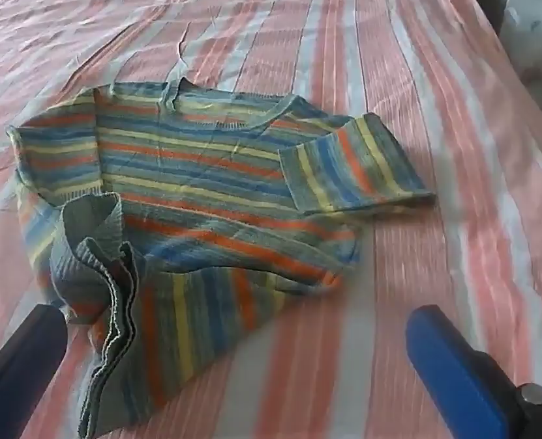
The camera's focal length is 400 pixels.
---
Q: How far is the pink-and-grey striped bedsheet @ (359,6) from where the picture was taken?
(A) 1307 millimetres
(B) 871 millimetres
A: B
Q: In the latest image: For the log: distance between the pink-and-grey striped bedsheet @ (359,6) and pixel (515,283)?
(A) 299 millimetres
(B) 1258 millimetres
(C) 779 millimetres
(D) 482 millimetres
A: C
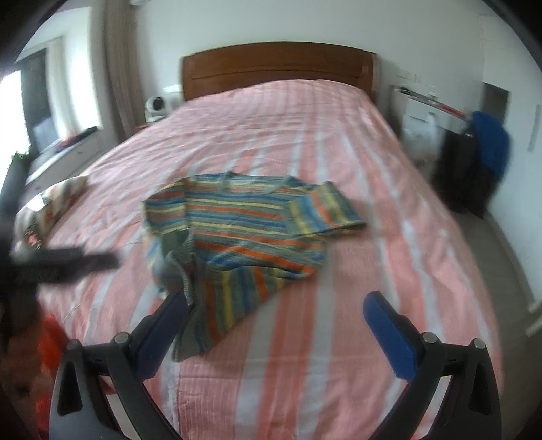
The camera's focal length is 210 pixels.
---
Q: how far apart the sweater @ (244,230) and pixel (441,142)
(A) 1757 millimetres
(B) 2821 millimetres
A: A
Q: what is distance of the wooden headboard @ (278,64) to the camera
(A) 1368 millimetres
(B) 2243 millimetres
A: A
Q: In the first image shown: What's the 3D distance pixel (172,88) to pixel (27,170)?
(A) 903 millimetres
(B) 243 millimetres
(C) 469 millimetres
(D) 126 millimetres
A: B
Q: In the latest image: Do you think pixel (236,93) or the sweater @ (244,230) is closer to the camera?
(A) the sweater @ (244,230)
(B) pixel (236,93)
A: A
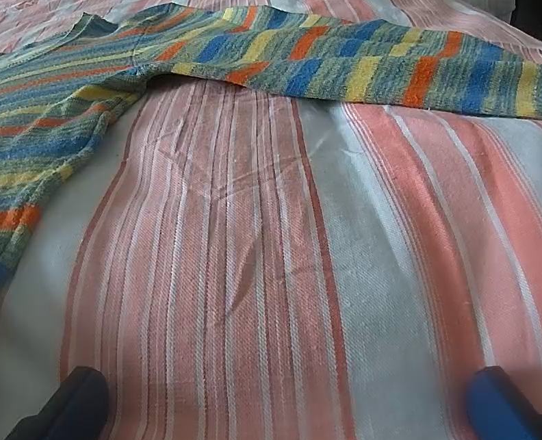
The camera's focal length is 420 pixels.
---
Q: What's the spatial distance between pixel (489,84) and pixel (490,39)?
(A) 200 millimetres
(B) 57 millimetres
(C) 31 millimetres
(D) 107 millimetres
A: D
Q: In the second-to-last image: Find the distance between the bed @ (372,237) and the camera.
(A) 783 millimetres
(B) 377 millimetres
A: B
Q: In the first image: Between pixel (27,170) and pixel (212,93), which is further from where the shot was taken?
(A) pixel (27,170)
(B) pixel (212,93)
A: B
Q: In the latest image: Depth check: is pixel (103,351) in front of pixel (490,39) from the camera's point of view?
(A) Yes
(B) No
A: A
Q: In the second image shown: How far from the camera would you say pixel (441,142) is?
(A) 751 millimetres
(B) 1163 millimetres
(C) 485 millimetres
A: B
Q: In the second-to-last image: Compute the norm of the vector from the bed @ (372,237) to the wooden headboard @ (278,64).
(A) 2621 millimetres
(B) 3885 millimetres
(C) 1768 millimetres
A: C
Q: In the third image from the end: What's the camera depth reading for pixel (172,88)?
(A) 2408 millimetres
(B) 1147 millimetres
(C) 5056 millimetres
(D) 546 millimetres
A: D
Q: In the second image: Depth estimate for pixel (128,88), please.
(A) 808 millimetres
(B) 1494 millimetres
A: B
